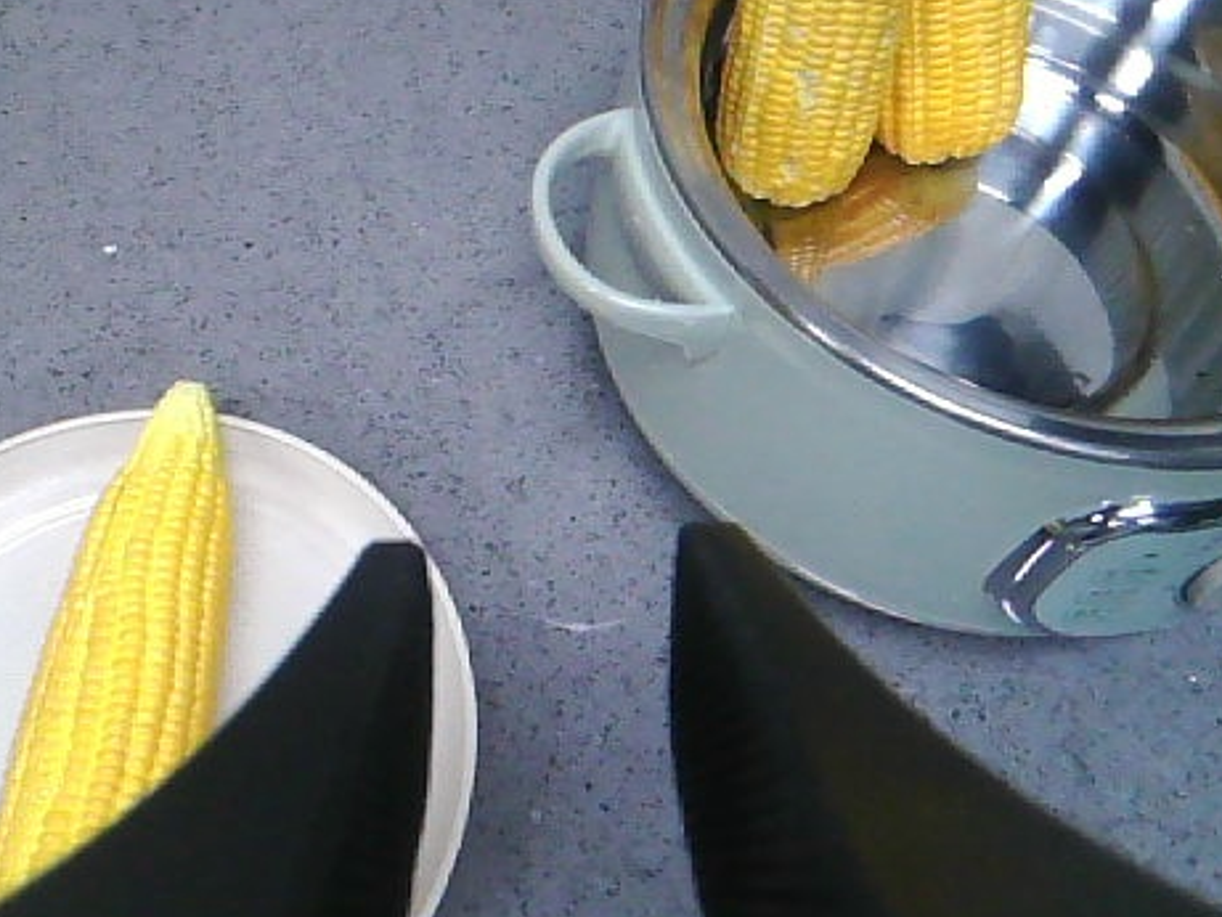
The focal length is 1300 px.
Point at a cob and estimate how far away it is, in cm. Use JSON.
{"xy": [120, 706], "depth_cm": 32.7}
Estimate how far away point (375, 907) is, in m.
0.084
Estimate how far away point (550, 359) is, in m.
0.455
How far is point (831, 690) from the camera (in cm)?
8.7
